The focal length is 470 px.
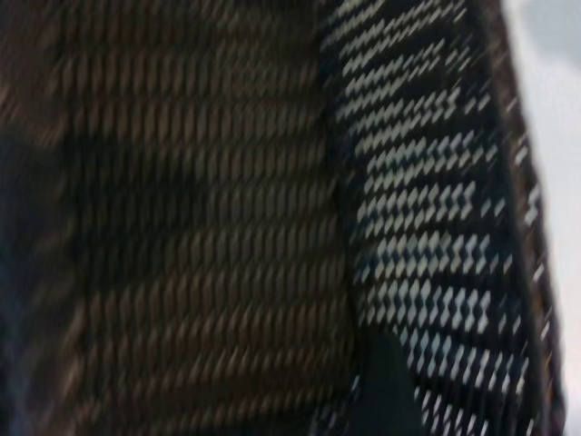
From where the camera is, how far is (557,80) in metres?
0.36

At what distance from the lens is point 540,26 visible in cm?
36.1

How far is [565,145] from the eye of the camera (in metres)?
0.36

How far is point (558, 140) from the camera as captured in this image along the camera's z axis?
14.14 inches

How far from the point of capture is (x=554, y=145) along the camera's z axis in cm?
35.7
